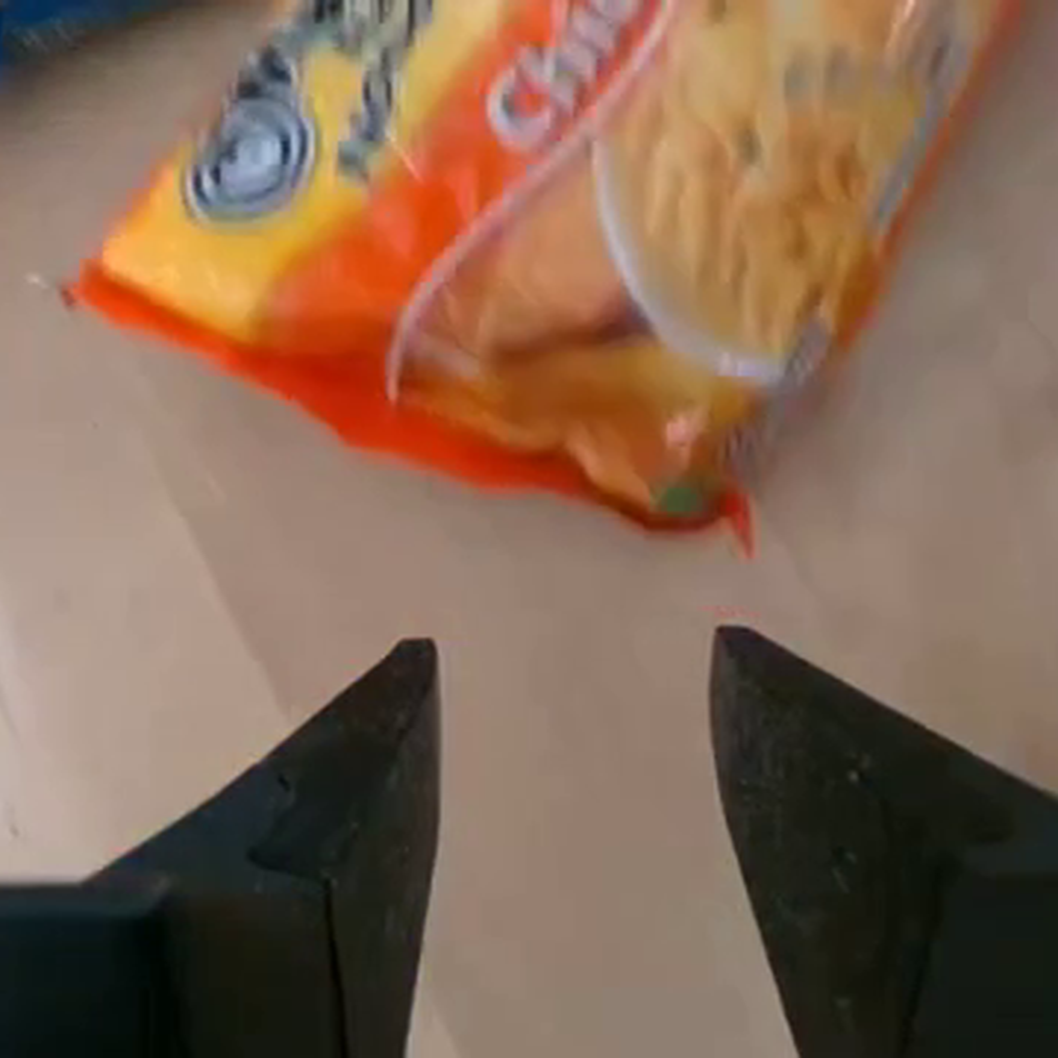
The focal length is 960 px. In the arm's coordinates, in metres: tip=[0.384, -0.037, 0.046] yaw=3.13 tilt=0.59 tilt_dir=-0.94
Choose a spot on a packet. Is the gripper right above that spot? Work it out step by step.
Packet: at (521, 218)
Where the gripper would land: (667, 668)
Gap right in the picture ≈ -0.010 m
Gap up in the picture ≈ 0.061 m
Picture right, in the arm's axes = (cos(yaw), sin(yaw)) = (cos(3.13), sin(3.13)) = (-1.000, 0.012)
Picture up, in the arm's axes = (-sin(yaw), cos(yaw)) = (-0.012, -1.000)
Move = gap right × picture right + gap up × picture up = -0.010 × (-1.000, 0.012) + 0.061 × (-0.012, -1.000) = (0.009, -0.061) m
New position = tip + move = (0.384, -0.037) + (0.009, -0.061) = (0.393, -0.098) m
Length of the move = √(0.009² + (-0.061)²) = 0.062 m
Lined up (within 0.02 m)? 0.062 ≥ 0.02, so no
